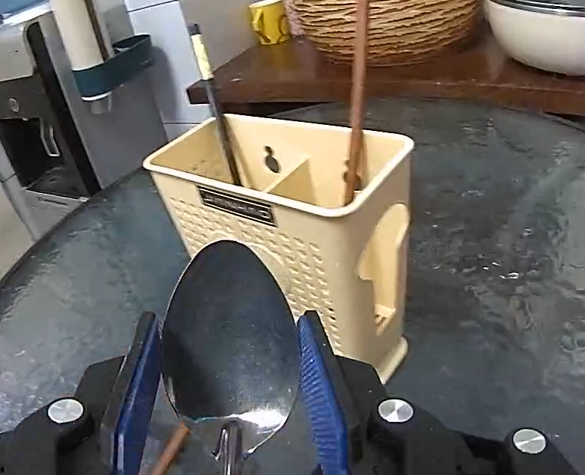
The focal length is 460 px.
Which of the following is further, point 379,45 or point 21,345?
point 379,45

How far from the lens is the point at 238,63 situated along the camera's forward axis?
100.1 cm

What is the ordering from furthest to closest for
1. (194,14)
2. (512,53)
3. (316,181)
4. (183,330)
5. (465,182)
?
(194,14), (512,53), (465,182), (316,181), (183,330)

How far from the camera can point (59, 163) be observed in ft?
3.239

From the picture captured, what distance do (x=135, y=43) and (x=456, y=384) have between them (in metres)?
0.891

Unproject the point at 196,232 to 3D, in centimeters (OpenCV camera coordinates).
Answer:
(-5.8, -0.3, 27.5)

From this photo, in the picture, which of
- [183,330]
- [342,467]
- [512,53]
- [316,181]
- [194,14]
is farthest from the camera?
[194,14]

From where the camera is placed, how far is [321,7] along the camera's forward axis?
73.4 centimetres

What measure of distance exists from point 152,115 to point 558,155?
3.024ft

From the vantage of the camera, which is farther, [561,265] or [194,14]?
[194,14]

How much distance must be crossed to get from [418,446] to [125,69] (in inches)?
36.80

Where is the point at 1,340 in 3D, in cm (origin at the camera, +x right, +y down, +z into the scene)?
(-28.7, 11.0, 38.8)

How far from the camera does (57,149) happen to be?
0.929 meters

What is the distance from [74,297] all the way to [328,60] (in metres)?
0.683

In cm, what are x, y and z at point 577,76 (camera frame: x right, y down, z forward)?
(47.8, -24.7, 61.7)

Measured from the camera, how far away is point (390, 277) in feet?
0.852

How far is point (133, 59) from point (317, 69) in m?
0.379

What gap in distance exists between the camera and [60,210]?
1.038 m

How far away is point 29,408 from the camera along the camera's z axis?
0.317 meters

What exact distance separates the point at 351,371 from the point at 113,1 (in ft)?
3.476

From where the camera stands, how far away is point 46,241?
52.8cm

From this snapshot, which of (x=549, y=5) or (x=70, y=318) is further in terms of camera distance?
(x=549, y=5)

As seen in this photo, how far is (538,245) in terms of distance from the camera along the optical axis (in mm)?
366
